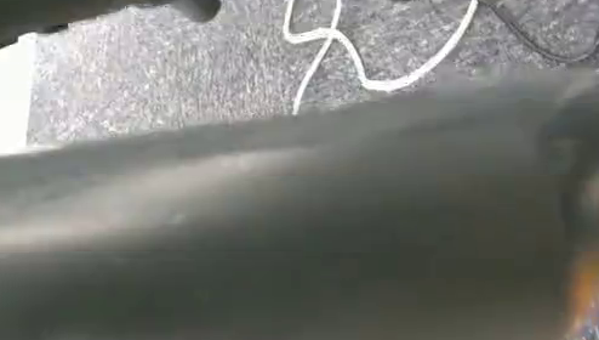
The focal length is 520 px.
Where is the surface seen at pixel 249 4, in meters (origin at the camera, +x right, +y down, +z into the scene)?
(-0.074, -0.239, 0.740)

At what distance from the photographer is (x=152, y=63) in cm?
85.4

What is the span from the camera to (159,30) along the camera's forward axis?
0.860 metres

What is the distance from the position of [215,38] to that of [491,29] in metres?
0.415

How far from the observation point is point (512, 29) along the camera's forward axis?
49.7 centimetres

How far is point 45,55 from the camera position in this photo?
3.592 feet

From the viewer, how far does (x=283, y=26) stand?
0.691 meters

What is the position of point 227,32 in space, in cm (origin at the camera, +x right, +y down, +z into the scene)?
(-10.8, -20.4, 76.2)

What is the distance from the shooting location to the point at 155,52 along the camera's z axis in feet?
2.802

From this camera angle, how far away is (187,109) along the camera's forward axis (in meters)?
0.781

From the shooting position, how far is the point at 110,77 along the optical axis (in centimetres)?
92.1

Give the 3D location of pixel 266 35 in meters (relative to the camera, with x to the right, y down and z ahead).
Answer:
(-0.047, -0.184, 0.710)

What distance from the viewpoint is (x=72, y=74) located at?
1.010m
